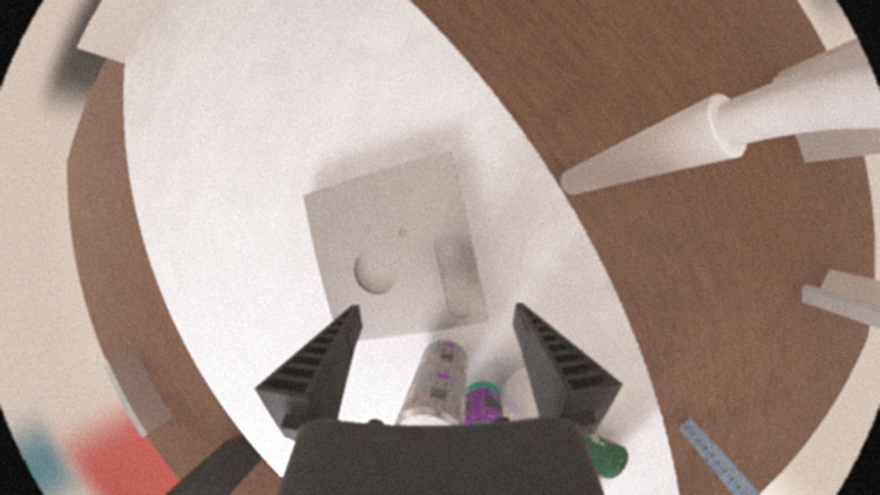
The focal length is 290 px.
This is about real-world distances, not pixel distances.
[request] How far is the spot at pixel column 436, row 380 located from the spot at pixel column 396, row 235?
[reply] 14.4 centimeters
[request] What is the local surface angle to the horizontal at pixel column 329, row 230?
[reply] 0°
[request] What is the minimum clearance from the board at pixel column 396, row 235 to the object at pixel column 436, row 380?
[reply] 1.7 centimeters
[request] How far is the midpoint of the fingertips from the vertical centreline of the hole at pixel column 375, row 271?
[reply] 8.5 centimeters
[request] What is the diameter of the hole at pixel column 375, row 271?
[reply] 4.9 centimeters
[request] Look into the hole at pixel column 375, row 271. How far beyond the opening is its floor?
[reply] 0.9 centimeters
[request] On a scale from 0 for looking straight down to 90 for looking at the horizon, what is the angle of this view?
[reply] 9°
